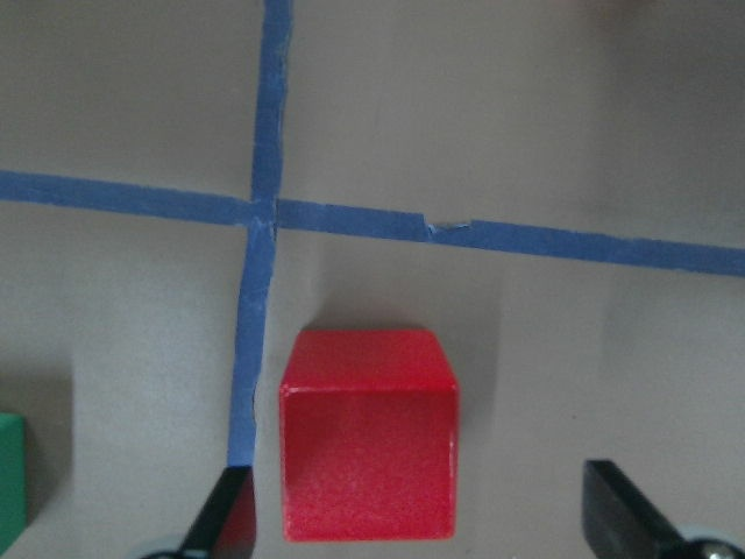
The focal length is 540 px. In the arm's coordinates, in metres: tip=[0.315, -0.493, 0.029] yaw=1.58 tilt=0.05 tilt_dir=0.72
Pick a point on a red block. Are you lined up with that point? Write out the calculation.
Red block: at (368, 396)
Going straight down, the gripper lands at: (414, 474)
Error right in the picture ≈ -0.014 m
Error up in the picture ≈ 0.028 m
Picture right, in the arm's axes = (cos(yaw), sin(yaw)) = (cos(1.58), sin(1.58)) = (-0.009, 1.000)
Picture up, in the arm's axes = (-sin(yaw), cos(yaw)) = (-1.000, -0.009)
Move = error right × picture right + error up × picture up = -0.014 × (-0.009, 1.000) + 0.028 × (-1.000, -0.009) = (-0.028, -0.014) m
Goal = tip + move = (0.315, -0.493) + (-0.028, -0.014) = (0.287, -0.507) m
Distance to move = √((-0.028)² + (-0.014)²) = 0.031 m
Lined up (within 0.02 m)? 0.031 ≥ 0.02, so no
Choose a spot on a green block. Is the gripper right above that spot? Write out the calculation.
Green block: at (12, 424)
Going straight down, the gripper lands at: (414, 474)
Error right in the picture ≈ -0.139 m
Error up in the picture ≈ 0.006 m
Picture right, in the arm's axes = (cos(yaw), sin(yaw)) = (cos(1.58), sin(1.58)) = (-0.009, 1.000)
Picture up, in the arm's axes = (-sin(yaw), cos(yaw)) = (-1.000, -0.009)
Move = error right × picture right + error up × picture up = -0.139 × (-0.009, 1.000) + 0.006 × (-1.000, -0.009) = (-0.005, -0.139) m
Goal = tip + move = (0.315, -0.493) + (-0.005, -0.139) = (0.310, -0.632) m
Distance to move = √((-0.005)² + (-0.139)²) = 0.139 m
Lined up (within 0.02 m)? 0.139 ≥ 0.02, so no
